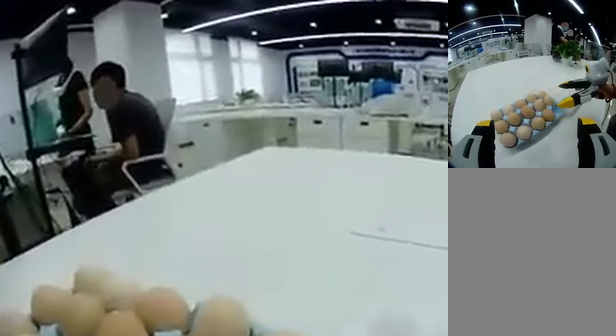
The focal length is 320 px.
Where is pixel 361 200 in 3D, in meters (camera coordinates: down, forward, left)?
(0.049, 0.527, -0.240)

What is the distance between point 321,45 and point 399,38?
5.381ft

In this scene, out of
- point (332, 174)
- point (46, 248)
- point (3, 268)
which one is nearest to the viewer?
point (3, 268)

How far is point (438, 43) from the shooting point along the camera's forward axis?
512.8cm

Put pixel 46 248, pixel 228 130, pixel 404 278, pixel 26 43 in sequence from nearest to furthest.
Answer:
pixel 404 278
pixel 46 248
pixel 26 43
pixel 228 130

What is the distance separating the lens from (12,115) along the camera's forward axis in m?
3.673

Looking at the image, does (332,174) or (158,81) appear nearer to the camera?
(332,174)

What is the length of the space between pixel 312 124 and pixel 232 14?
3716mm

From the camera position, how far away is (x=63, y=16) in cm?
138.5

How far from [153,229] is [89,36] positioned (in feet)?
17.327

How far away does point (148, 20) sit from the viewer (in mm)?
4333

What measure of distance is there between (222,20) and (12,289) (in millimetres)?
5991

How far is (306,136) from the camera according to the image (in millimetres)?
2733

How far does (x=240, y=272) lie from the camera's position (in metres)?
0.342

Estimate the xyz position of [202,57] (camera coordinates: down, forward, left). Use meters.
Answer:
(-2.243, 6.203, 0.414)

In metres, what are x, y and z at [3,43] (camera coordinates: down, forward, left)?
(-1.998, 3.618, 3.069)

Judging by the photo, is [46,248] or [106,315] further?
[46,248]

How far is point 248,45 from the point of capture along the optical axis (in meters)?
6.182

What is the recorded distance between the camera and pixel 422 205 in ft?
1.579

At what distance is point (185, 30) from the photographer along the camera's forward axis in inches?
230.72

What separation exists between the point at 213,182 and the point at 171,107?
1421 millimetres

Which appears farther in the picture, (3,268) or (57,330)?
(3,268)

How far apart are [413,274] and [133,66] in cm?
441.6
